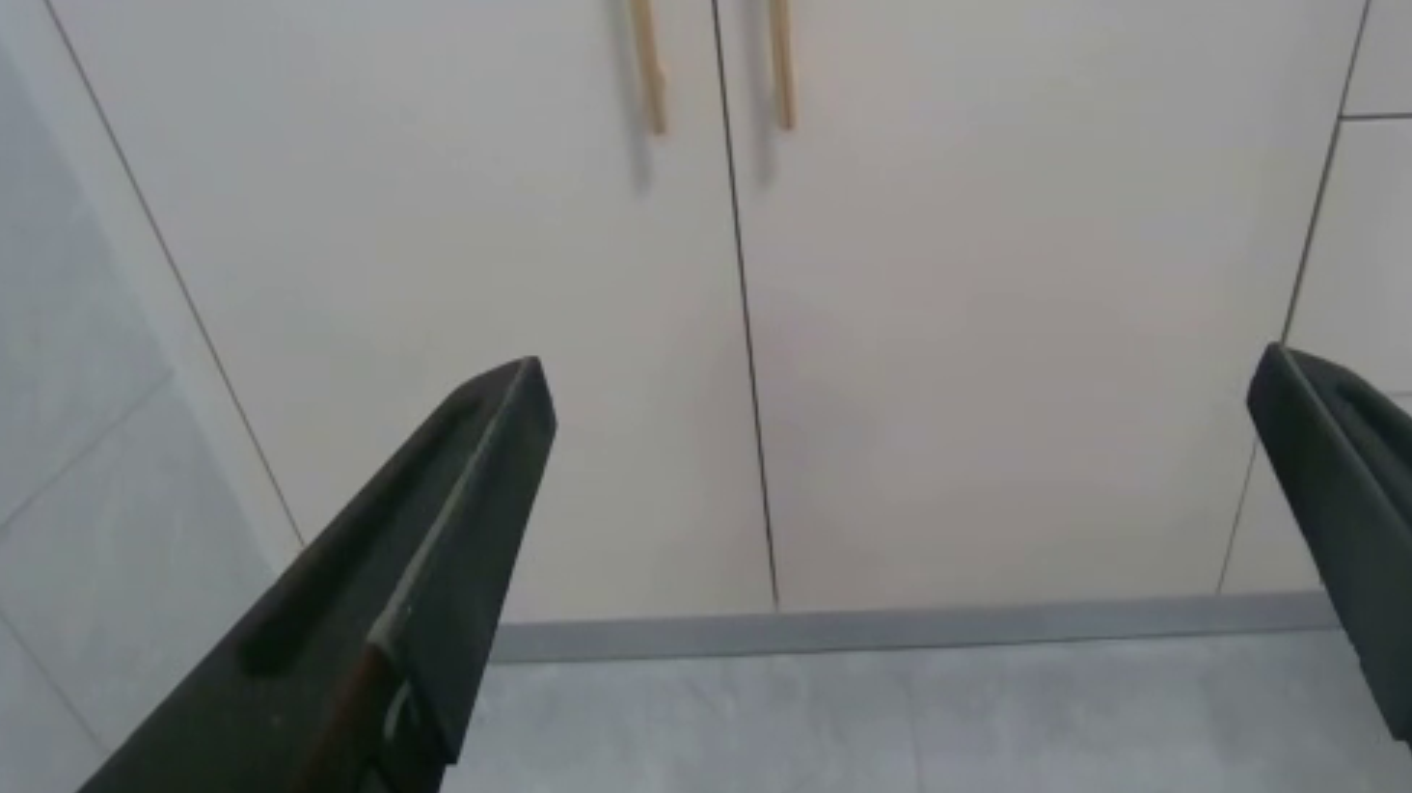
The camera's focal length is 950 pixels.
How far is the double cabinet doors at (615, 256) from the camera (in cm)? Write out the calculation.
Real size: about 80.0 cm
Edge pixels: (172, 256), (1300, 256)
Apparent size = 1300 - 172 = 1128 px
Distance from the camera = focal length * real size / apparent size = 950 * 80.0 / 1128 = 67.4 cm
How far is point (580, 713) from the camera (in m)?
0.962
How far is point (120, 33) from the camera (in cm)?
56.2
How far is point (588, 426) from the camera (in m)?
0.750
